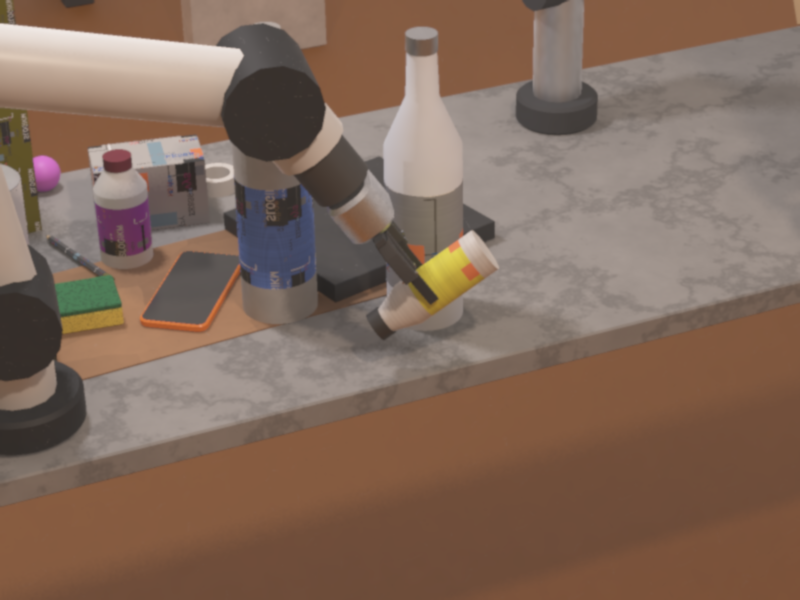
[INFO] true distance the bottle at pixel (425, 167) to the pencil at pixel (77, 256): 1.4ft
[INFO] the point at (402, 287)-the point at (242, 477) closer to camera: The point at (402, 287)
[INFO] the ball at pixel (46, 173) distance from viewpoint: 7.2ft
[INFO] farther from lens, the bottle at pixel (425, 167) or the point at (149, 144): The point at (149, 144)
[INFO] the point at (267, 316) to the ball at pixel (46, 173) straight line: 1.3ft
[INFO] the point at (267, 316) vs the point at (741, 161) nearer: The point at (267, 316)
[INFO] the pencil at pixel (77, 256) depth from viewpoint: 6.7ft
